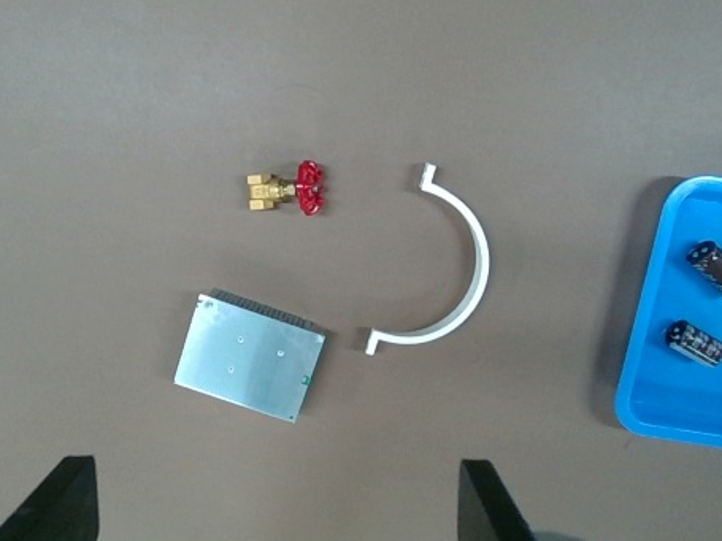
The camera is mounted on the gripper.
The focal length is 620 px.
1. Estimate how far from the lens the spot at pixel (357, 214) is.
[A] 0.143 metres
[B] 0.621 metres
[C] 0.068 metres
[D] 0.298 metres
[B]
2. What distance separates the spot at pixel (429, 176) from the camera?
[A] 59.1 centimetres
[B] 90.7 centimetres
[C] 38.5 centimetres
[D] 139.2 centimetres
[A]
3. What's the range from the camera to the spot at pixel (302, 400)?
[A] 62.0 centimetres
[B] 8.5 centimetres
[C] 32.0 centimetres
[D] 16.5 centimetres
[A]
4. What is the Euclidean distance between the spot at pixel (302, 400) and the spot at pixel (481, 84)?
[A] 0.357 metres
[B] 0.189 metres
[A]
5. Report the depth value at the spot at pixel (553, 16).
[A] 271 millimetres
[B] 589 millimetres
[B]
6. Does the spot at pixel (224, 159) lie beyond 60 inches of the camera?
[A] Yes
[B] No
[B]
